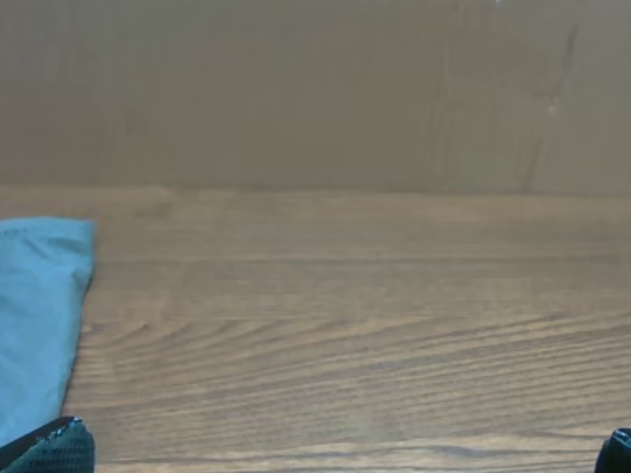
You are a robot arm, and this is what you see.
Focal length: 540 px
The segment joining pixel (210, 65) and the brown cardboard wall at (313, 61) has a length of 0.104 metres.
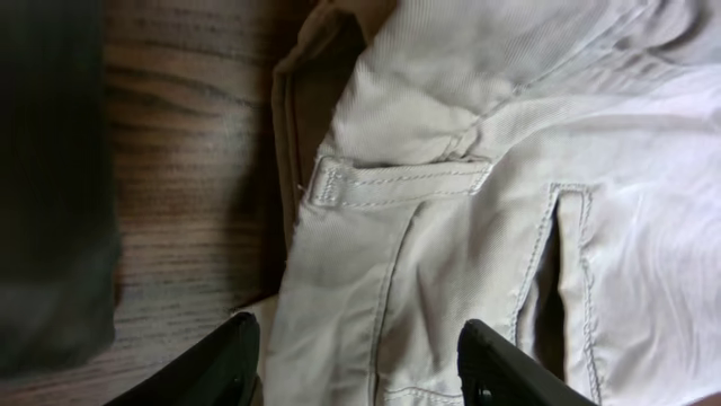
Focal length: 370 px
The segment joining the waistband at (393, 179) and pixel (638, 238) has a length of 0.153 metres.
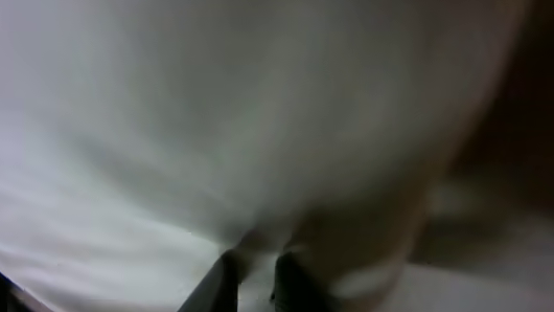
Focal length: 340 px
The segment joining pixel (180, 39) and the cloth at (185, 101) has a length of 0.017 metres.
